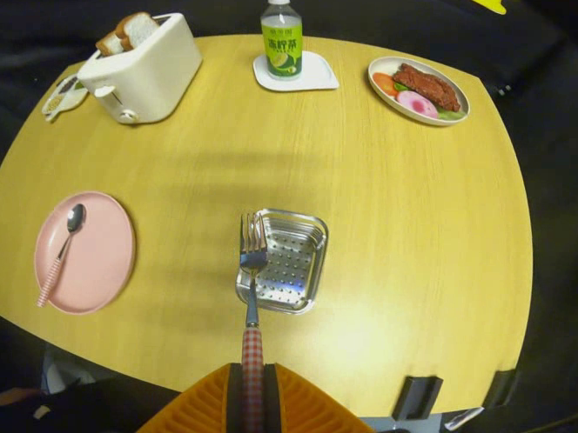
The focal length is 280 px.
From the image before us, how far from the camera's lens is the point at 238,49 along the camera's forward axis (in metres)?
0.53

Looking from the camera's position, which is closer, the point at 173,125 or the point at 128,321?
the point at 128,321

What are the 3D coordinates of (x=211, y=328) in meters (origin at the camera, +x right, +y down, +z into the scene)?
(-0.096, 0.161, 0.325)

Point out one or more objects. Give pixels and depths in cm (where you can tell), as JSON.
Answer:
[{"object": "small patterned dish", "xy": [64, 96], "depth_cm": 49.8}, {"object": "perforated metal cutlery holder", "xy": [292, 263], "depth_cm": 33.5}, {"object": "spoon", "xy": [63, 253], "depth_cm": 35.6}, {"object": "round wooden table", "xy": [388, 210], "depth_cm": 37.4}, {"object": "fork", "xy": [252, 280]}, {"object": "pink plate", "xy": [105, 267], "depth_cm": 35.0}]

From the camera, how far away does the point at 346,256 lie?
1.160 ft

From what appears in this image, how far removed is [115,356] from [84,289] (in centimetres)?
12.8

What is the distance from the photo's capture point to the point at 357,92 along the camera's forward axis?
454 millimetres

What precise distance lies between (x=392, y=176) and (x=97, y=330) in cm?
50.9

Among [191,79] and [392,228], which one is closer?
[392,228]

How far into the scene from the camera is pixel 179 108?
0.46 m

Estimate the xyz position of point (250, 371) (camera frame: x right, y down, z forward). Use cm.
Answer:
(-1.8, 8.8, 12.0)

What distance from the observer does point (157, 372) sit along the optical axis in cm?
30.1

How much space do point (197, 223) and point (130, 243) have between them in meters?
0.10

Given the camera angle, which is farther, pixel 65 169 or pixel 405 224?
pixel 65 169

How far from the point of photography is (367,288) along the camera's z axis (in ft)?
1.11

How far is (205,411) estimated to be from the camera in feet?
0.26

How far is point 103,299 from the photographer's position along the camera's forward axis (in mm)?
329

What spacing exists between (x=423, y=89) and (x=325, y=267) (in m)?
0.39
